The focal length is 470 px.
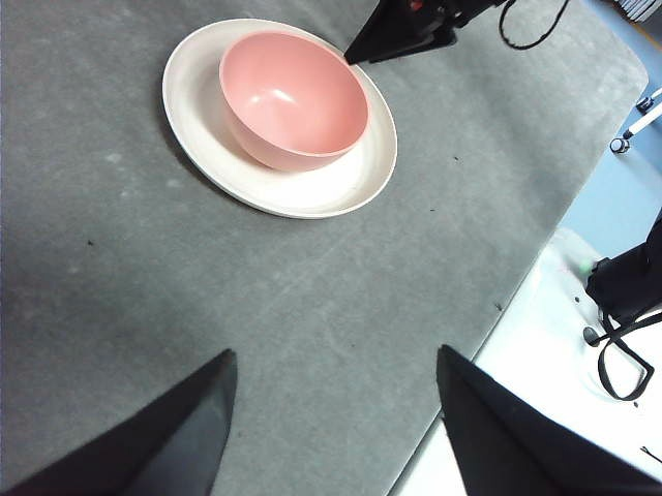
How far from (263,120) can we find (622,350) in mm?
413

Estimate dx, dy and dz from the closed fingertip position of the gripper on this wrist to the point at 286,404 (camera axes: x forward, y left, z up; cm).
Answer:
(19.0, 3.6, -7.4)

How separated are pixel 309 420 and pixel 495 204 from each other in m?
0.296

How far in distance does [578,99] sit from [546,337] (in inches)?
14.96

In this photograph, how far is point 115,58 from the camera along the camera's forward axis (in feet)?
1.233

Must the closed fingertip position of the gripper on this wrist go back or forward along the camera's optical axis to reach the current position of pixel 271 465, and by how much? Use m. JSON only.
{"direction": "forward", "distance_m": 0.171}

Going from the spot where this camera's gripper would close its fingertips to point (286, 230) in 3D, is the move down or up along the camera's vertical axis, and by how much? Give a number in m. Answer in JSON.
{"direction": "up", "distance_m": 0.044}

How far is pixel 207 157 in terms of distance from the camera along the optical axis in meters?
0.357

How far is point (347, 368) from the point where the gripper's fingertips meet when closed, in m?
0.226

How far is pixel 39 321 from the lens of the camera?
276 millimetres

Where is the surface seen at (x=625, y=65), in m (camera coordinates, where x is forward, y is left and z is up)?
(0.751, -0.456, 0.292)

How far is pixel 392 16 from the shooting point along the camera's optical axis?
0.399 m

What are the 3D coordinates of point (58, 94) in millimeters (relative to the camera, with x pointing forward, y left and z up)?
(343, 204, 112)

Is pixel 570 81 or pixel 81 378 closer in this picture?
pixel 81 378

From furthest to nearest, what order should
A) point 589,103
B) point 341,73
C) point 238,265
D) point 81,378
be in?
point 589,103 > point 341,73 > point 238,265 > point 81,378

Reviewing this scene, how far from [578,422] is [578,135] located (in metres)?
0.369

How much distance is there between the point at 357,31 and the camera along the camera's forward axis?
0.515m

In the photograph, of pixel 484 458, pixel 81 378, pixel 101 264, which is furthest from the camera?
pixel 101 264

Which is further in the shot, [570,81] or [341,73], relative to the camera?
[570,81]

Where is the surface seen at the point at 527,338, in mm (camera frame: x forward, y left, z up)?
(423, -169, -81)

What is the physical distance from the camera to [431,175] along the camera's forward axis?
1.526 feet

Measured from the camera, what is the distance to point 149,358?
29.1 cm

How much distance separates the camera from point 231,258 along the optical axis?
341 mm

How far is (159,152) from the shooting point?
35.5cm

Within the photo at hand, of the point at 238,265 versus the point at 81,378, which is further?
the point at 238,265

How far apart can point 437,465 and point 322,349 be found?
0.116 metres

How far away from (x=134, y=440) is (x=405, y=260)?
33.9 cm
